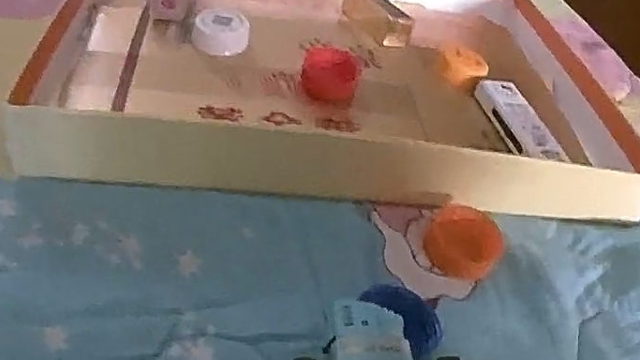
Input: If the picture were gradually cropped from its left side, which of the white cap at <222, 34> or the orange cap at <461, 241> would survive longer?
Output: The orange cap.
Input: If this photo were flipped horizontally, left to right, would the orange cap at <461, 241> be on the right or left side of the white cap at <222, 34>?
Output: Left.
